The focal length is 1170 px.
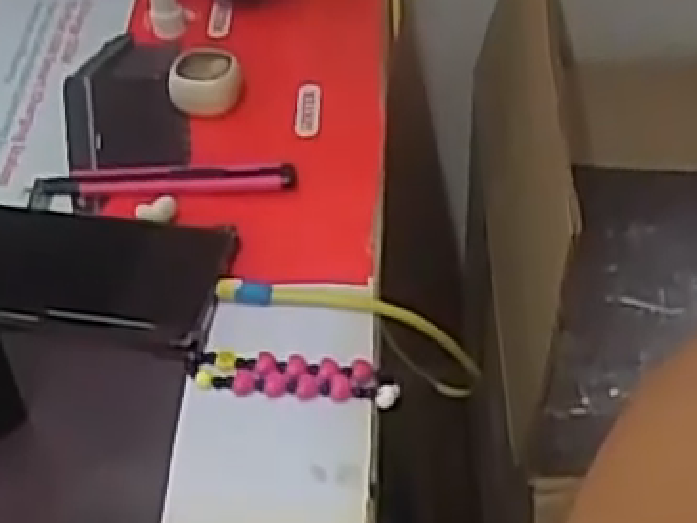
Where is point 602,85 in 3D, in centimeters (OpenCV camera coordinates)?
(19.2, -13.3, 87.8)

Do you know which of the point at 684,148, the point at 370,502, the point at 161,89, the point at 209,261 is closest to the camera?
the point at 370,502

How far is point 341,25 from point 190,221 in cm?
20.6

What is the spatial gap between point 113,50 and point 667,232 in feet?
1.311

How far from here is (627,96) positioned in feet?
2.932

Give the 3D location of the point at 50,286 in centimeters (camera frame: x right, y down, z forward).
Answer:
(-16.2, 1.3, 63.4)

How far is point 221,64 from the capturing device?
0.667m

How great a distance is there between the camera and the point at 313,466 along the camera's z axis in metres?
0.494

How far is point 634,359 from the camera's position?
76.3 centimetres

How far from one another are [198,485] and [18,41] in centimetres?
35.3

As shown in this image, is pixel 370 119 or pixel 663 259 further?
pixel 663 259

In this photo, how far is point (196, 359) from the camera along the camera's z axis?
537 millimetres

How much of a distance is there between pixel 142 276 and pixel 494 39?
33.1 centimetres

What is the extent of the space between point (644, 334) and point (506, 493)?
156 millimetres

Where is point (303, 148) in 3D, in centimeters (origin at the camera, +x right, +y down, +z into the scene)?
(-2.6, -6.5, 66.8)

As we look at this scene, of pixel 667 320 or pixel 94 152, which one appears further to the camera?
pixel 667 320

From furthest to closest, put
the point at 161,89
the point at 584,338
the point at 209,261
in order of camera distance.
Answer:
the point at 584,338 → the point at 161,89 → the point at 209,261

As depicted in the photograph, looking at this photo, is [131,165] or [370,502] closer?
[370,502]

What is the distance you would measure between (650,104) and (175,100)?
1.343 ft

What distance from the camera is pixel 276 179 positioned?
0.617 m

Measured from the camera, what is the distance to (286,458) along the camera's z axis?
49.8 cm

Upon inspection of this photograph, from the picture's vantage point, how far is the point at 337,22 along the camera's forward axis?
2.447 feet

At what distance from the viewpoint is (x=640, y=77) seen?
0.892m
